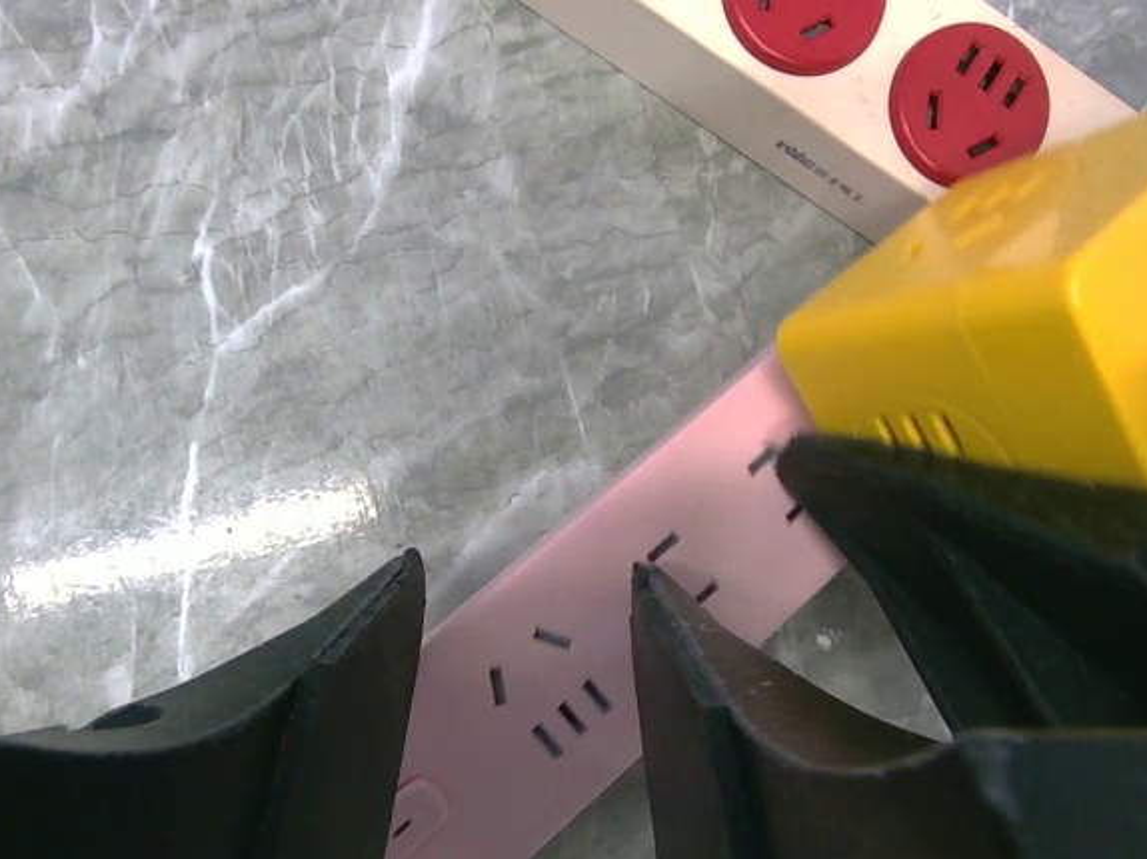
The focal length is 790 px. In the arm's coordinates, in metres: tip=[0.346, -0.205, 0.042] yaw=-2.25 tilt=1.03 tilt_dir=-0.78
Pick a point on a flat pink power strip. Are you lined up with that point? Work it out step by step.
Flat pink power strip: at (578, 660)
Where the gripper would land if lowered vertically: (523, 577)
Offset right in the picture ≈ 0.011 m
Offset up in the picture ≈ -0.017 m
Picture right, in the arm's axes = (cos(yaw), sin(yaw)) = (cos(-2.25), sin(-2.25)) = (-0.628, -0.778)
Picture up, in the arm's axes = (-sin(yaw), cos(yaw)) = (0.778, -0.628)
Move = offset right × picture right + offset up × picture up = 0.011 × (-0.628, -0.778) + (-0.017) × (0.778, -0.628) = (-0.020, 0.002) m
Target = tip + move = (0.346, -0.205) + (-0.020, 0.002) = (0.326, -0.203) m
Length of the move = √((-0.020)² + 0.002²) = 0.02010 m
Lined up (within 0.02 m)? 0.02010 ≥ 0.02, so no
